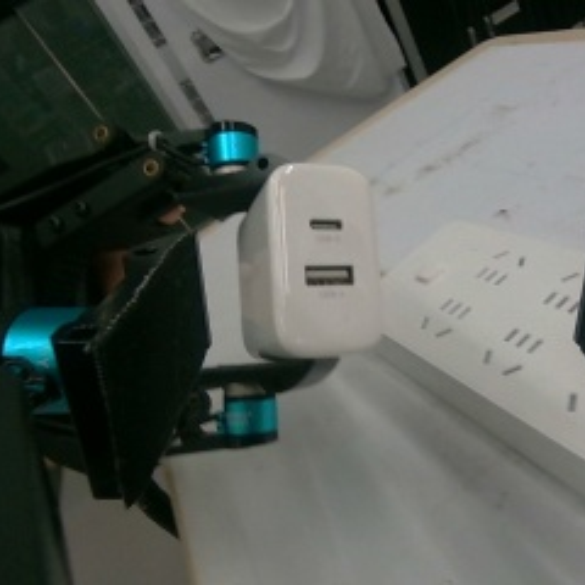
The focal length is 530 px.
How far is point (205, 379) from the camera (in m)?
0.147
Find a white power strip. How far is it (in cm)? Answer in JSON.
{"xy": [481, 291], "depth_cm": 25.1}
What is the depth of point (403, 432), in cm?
24.6
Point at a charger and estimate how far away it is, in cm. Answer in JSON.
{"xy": [310, 264], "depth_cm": 13.1}
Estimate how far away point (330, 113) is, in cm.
172.6
